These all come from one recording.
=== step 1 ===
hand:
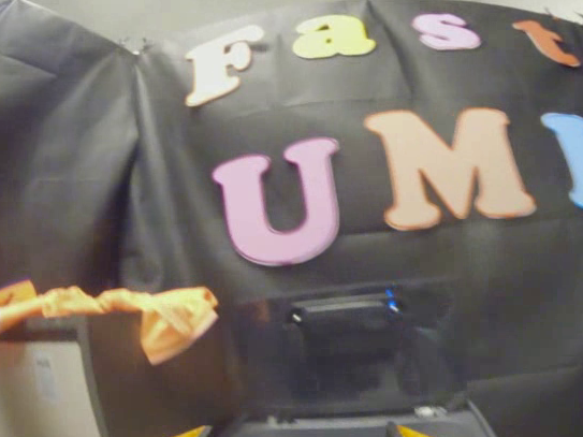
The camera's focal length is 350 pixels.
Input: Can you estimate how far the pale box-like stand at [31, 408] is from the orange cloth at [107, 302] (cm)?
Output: 17.6cm
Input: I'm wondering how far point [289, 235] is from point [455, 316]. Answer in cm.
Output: 39.5cm
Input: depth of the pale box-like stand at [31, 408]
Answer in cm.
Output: 25.3cm
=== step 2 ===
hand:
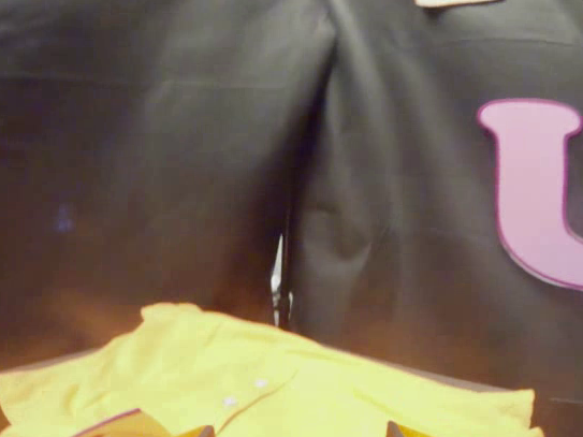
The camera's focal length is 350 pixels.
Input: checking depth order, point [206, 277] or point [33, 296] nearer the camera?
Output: Point [33, 296]
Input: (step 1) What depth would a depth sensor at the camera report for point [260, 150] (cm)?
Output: 81.5cm
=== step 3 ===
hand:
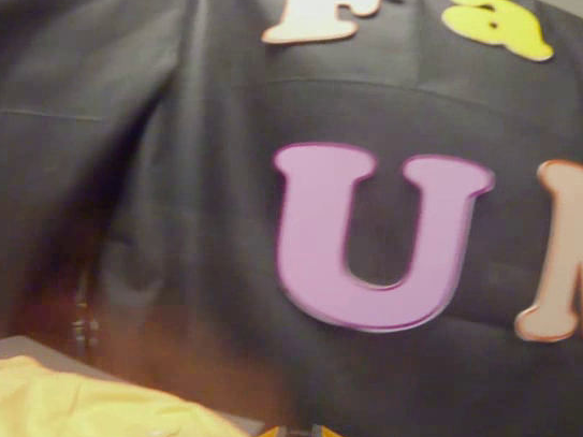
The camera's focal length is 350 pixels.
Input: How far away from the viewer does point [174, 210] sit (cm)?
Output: 56.4cm
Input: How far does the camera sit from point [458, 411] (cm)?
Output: 40.2cm
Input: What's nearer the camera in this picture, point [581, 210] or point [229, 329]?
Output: Point [581, 210]
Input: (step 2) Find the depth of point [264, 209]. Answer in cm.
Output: 53.9cm
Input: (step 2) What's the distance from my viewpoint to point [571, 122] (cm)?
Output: 34.8cm
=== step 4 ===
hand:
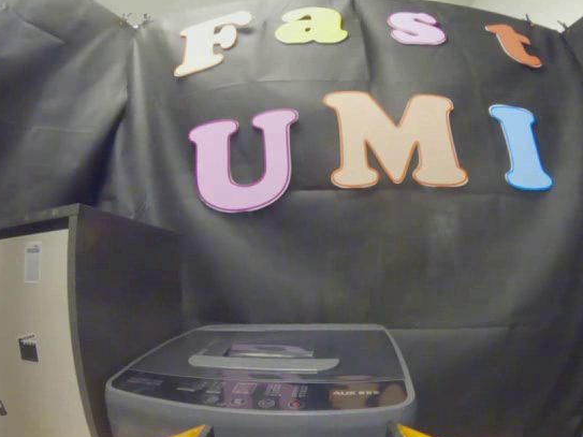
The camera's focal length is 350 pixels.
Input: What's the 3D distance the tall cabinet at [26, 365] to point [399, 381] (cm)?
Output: 49.8cm
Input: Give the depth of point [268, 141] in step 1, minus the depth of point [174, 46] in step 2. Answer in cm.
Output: 37.8cm
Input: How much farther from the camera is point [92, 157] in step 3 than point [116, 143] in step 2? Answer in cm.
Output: 9.7cm
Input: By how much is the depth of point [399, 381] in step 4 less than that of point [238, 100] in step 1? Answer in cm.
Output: 52.4cm
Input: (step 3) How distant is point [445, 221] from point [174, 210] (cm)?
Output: 41.5cm
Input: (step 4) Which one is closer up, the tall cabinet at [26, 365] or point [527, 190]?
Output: The tall cabinet at [26, 365]
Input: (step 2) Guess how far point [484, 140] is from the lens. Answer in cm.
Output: 44.7cm
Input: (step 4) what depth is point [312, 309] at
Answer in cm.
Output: 78.0cm
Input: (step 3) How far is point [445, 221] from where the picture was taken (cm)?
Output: 43.7cm
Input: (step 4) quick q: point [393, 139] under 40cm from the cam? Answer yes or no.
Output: No
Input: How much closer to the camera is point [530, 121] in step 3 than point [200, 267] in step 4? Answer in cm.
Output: 43.5cm
